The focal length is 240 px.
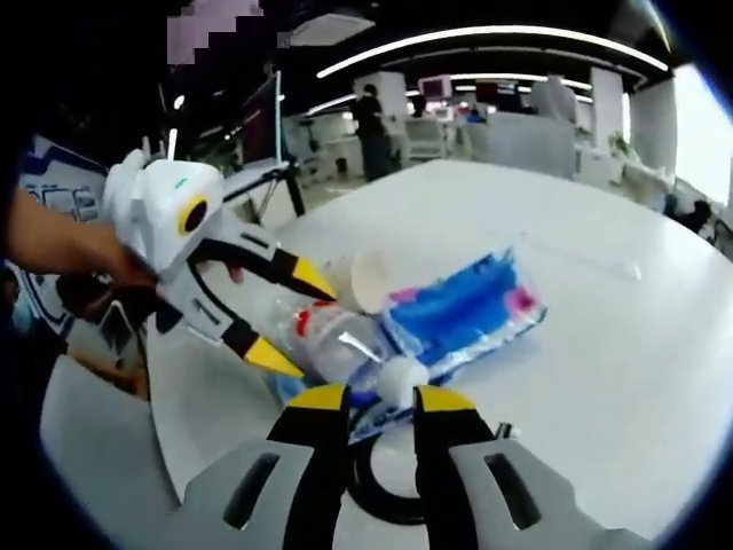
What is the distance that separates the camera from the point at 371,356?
16.5 cm

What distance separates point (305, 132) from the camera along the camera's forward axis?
4412mm

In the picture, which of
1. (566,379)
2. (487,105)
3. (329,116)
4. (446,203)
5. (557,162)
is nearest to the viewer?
(566,379)

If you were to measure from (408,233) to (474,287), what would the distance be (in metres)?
0.23

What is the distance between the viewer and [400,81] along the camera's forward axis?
406.9cm

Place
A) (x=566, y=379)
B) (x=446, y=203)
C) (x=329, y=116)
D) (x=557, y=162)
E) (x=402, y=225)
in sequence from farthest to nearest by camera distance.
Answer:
(x=329, y=116) → (x=557, y=162) → (x=446, y=203) → (x=402, y=225) → (x=566, y=379)

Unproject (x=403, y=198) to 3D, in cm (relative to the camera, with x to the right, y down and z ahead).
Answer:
(6.5, -19.9, 57.9)

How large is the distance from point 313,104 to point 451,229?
5753 mm

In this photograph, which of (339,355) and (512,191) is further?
(512,191)

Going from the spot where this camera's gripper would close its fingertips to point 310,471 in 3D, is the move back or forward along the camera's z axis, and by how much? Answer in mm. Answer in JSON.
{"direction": "back", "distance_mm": 80}

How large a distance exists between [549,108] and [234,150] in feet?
19.66

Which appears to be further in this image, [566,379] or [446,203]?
[446,203]

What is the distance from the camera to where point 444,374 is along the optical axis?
0.17 meters

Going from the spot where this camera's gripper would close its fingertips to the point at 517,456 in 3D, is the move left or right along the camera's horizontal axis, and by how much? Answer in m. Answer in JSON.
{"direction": "right", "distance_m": 0.027}

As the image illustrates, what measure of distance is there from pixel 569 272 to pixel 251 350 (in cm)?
38.7

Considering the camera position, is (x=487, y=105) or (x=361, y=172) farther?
(x=361, y=172)

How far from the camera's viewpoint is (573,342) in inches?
7.30

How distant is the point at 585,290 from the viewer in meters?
0.23

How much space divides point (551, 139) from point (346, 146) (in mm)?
4180

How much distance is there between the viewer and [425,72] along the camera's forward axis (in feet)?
13.01

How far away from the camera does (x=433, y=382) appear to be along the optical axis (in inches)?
6.79

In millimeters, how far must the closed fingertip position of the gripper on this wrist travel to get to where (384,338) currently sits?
58

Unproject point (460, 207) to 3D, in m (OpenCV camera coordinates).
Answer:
(0.179, -0.152, 0.486)

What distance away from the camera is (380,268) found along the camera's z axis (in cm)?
24.5

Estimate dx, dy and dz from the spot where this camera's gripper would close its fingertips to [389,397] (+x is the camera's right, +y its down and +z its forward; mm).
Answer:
(-4, 18, 10)

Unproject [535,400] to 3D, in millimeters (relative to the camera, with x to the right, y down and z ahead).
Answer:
(133, 103, 154)

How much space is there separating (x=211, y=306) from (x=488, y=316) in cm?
22.1
